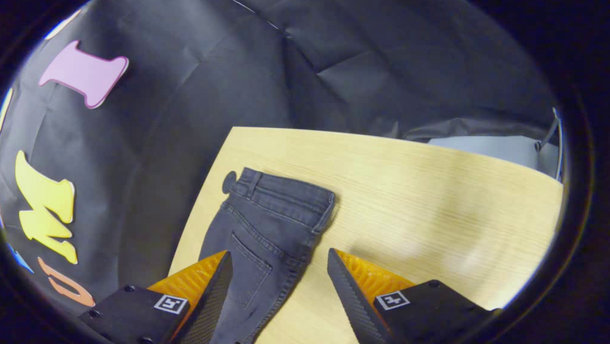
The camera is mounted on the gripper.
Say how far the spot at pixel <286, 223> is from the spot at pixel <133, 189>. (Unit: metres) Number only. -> 0.437
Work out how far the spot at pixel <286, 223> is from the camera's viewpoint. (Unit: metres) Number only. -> 0.214
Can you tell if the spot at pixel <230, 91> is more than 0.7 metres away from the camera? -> no
